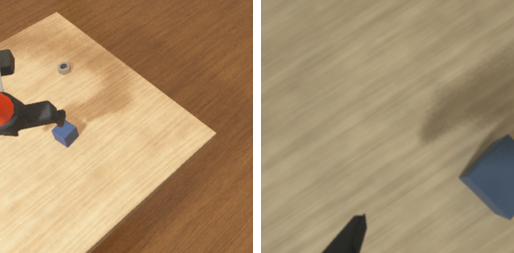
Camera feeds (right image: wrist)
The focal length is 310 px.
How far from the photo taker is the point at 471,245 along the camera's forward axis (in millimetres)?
224

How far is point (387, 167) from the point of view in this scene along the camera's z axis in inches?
9.51

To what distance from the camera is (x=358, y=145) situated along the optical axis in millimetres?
247

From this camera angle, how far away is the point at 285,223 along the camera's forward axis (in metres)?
0.241

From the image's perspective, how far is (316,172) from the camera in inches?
9.68

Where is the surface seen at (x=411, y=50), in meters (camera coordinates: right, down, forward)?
(0.020, -0.061, 0.257)

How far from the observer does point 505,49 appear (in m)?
0.250

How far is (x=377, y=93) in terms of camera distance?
25.3cm

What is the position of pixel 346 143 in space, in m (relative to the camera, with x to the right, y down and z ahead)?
(-0.032, 0.014, 0.248)

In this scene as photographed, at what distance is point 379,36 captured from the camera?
261 millimetres

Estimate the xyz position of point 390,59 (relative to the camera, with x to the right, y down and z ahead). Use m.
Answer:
(0.003, -0.054, 0.257)

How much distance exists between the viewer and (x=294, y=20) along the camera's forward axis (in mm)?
270
